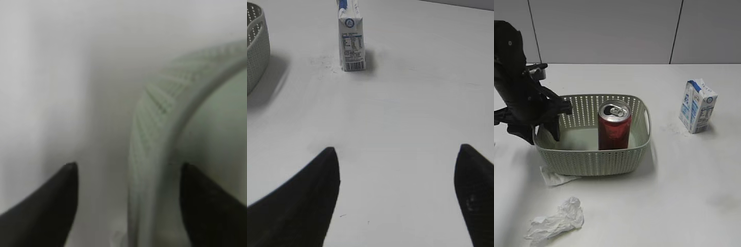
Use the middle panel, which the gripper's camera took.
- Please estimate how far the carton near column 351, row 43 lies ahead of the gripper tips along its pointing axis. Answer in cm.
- Around 32.3 centimeters
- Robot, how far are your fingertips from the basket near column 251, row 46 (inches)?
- Around 13.2 inches
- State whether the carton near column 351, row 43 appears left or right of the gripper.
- Left
